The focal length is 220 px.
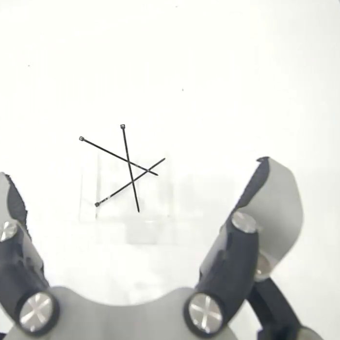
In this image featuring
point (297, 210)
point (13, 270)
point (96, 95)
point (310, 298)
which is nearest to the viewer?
point (13, 270)

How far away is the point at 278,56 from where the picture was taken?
0.929 ft

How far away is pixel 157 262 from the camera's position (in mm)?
235

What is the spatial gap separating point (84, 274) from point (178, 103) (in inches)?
9.12

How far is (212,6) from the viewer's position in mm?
307

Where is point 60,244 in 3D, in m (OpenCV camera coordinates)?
(-0.132, 0.089, 0.245)

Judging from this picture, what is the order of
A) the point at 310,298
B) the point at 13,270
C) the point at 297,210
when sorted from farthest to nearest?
the point at 310,298 > the point at 297,210 > the point at 13,270

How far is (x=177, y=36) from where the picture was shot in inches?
11.86

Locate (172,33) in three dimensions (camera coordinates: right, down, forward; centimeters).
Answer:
(0.2, -19.7, 30.3)

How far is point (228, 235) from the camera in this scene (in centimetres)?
8.3

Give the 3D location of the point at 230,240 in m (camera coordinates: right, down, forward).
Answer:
(0.020, 0.024, 0.081)

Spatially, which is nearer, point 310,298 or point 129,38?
point 310,298

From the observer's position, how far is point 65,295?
0.199 ft

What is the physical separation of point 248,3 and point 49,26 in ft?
1.00

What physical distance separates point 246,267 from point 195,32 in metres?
0.32

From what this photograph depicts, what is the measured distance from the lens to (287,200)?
0.09 metres

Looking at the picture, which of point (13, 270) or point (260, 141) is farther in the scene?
point (260, 141)

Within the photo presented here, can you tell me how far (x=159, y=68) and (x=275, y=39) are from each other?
150mm

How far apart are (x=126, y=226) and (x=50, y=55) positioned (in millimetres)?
289

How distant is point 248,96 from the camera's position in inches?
10.77

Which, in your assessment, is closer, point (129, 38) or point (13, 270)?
point (13, 270)

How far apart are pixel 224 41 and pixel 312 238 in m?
0.25

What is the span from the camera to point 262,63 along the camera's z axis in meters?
0.28
